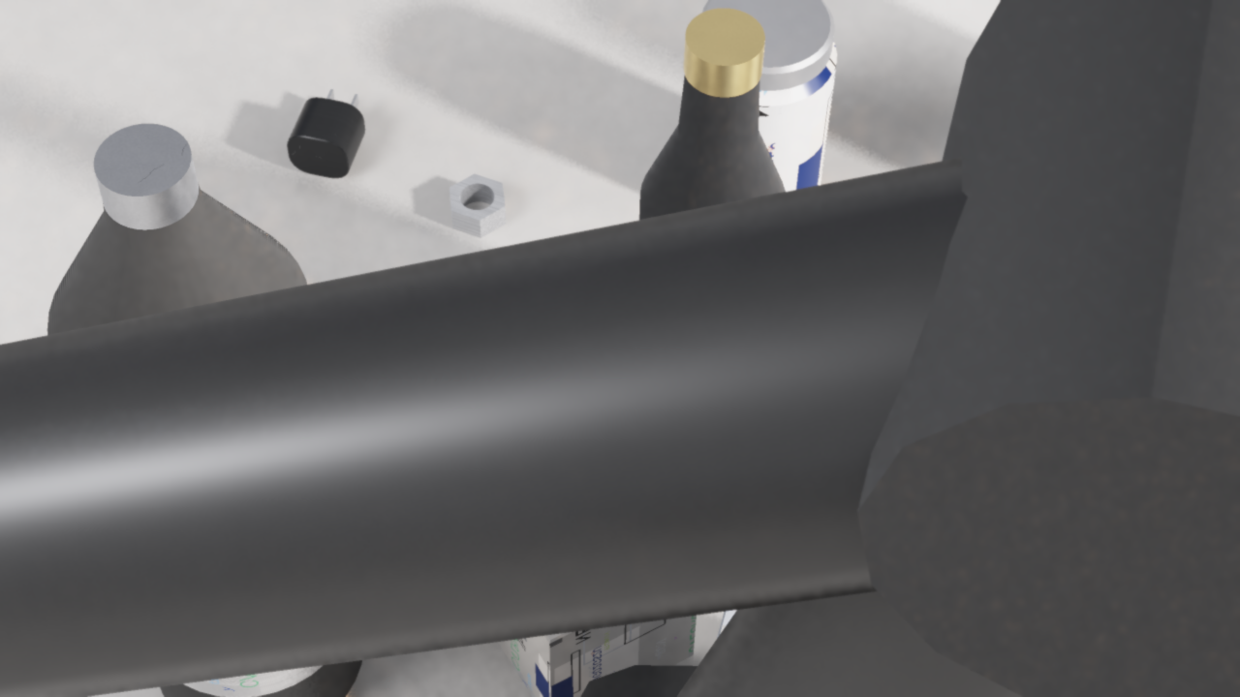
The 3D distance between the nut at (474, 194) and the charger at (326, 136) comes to 76 mm.
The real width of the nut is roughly 25 mm.
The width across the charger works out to 32 mm.
